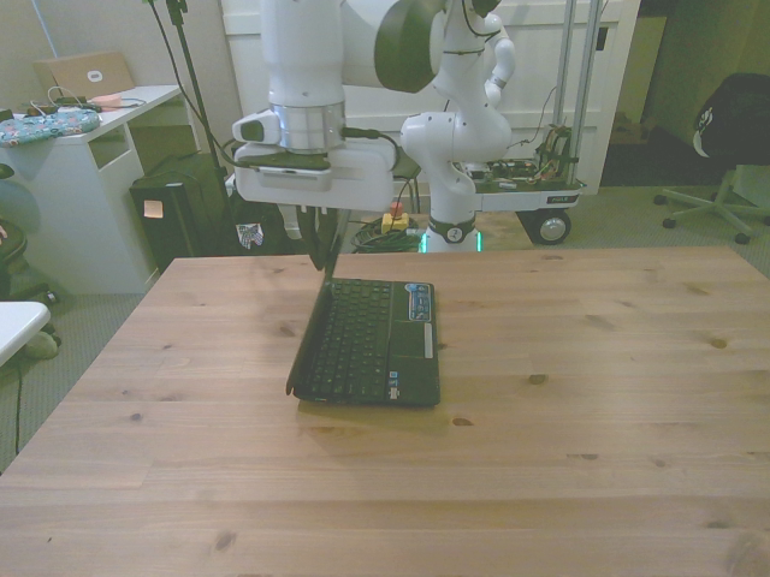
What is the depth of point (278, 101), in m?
0.51
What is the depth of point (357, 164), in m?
0.55
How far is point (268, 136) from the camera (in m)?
0.54
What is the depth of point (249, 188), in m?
0.60
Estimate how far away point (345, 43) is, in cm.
53.2
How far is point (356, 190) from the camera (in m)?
0.57
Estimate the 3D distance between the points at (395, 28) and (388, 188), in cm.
16.9
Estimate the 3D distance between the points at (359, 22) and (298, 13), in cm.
8.6
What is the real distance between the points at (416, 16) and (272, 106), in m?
0.18
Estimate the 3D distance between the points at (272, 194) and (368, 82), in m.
0.18
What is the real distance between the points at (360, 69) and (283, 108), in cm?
10.6
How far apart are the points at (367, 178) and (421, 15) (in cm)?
18.1
